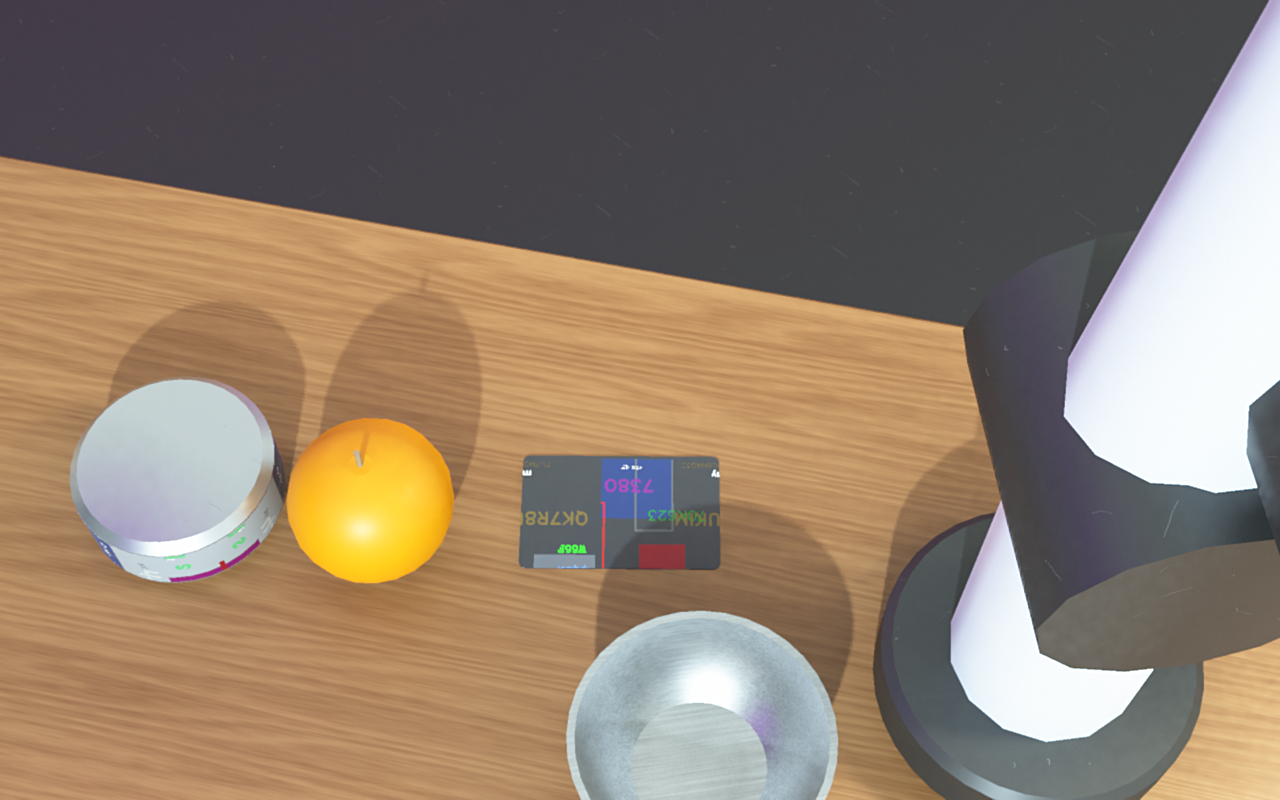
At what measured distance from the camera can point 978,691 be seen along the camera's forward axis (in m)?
0.649

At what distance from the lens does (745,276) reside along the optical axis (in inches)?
62.79

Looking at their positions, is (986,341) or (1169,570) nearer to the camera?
(1169,570)

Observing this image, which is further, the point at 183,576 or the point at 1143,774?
the point at 183,576

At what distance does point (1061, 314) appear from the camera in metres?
0.510

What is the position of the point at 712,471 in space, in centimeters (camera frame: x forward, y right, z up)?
(74.8, 3.2, -3.1)

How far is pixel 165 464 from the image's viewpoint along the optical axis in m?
0.711

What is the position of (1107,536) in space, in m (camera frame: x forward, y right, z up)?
(0.478, 0.131, -0.038)

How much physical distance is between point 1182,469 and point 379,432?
33.9 centimetres

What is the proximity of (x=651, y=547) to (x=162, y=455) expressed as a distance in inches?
8.22

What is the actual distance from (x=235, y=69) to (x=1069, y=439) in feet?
4.518

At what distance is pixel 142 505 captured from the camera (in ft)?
2.303

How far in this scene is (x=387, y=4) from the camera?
5.783 feet

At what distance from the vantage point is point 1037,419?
19.98 inches

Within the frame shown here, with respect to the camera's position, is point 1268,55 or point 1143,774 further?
point 1143,774

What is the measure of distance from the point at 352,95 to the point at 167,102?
0.183 metres

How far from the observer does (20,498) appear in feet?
2.436
